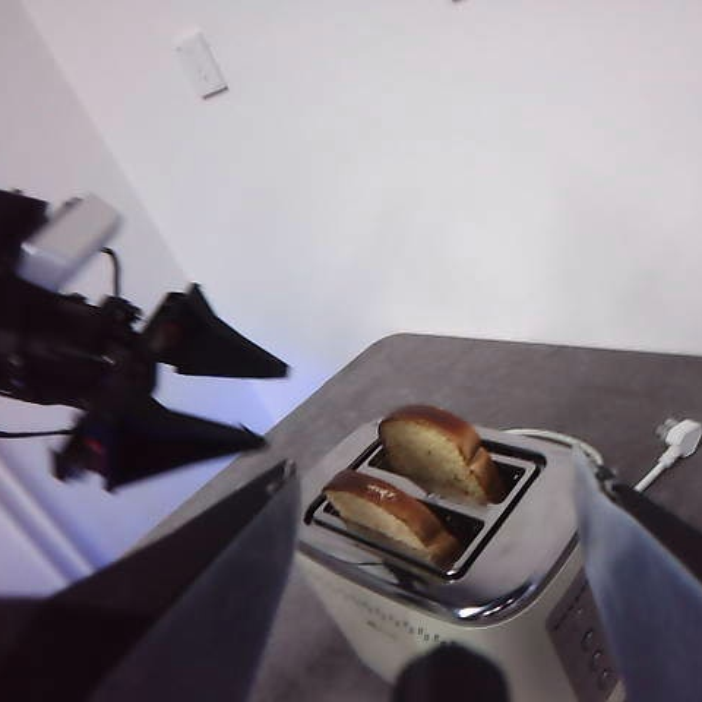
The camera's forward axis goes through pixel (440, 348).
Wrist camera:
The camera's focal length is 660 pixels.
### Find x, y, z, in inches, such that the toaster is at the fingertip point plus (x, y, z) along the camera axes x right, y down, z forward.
[0.3, 0.0, -1.7]

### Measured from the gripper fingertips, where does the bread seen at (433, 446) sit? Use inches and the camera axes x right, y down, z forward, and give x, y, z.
[-0.2, 1.7, 14.5]

